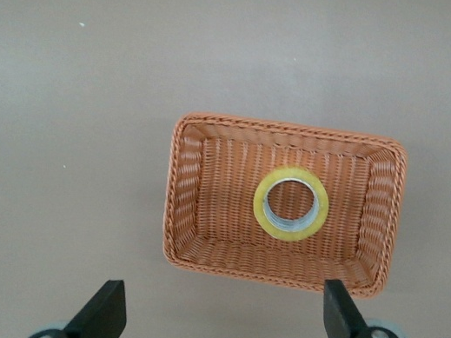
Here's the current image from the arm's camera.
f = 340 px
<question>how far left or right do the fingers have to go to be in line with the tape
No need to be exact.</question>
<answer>0.07 m to the right</answer>
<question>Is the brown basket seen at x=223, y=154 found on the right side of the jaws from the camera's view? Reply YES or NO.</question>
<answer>NO</answer>
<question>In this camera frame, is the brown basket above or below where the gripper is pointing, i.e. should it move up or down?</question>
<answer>Up</answer>
